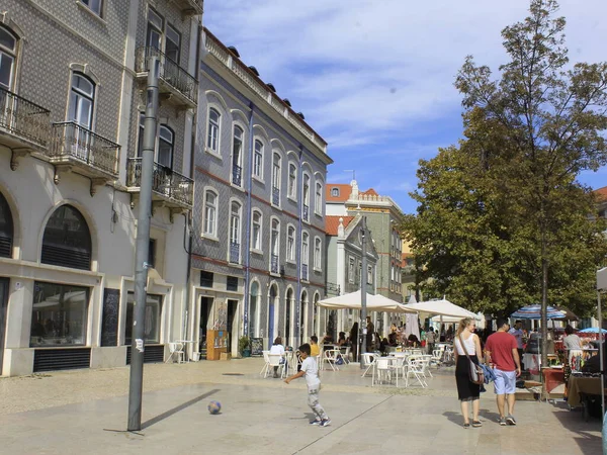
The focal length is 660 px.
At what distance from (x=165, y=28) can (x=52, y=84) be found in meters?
6.65

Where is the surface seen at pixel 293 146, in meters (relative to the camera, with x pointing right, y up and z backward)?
(-0.52, 4.42, -35.78)

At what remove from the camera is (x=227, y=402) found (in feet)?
40.3

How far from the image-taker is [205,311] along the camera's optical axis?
26.2 m

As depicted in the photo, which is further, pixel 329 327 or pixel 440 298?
pixel 329 327

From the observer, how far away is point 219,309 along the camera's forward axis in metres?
26.6

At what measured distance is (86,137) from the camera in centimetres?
1802

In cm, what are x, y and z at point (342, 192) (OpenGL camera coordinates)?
(451, 404, -7638)

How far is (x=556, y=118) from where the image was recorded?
15.4 m

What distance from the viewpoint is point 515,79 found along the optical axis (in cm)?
1554

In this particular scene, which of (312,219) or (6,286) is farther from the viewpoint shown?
(312,219)

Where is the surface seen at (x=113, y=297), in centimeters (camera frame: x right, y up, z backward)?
(-561, -208, -1948)

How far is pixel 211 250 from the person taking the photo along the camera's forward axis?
85.8ft

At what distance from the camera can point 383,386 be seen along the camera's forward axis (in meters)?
16.5

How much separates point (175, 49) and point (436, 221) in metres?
13.8

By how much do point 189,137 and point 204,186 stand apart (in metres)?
2.31

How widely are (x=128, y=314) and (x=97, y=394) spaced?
7.98 meters

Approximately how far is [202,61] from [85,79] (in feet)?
24.8

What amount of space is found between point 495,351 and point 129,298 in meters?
12.9

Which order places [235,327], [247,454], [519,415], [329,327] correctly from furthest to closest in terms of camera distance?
1. [329,327]
2. [235,327]
3. [519,415]
4. [247,454]

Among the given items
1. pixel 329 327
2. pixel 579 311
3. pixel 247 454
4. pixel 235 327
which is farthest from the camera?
pixel 329 327

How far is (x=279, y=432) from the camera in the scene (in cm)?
940

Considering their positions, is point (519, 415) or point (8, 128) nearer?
point (519, 415)
